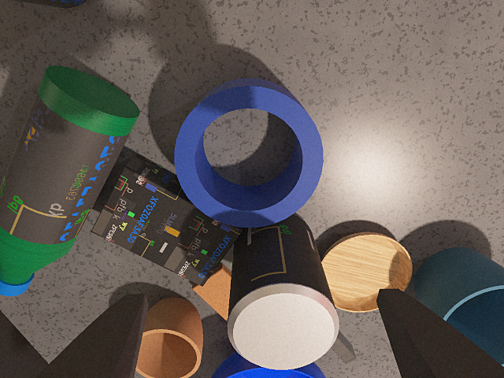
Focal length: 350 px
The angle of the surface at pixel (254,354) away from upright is 90°.
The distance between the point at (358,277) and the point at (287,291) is 150 millimeters.
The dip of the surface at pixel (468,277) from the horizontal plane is 84°.
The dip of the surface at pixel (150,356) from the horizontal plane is 85°.
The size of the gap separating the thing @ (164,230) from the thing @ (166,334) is 41 millimeters.
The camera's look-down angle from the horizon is 67°.
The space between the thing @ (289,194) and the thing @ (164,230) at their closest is 4 millimeters.
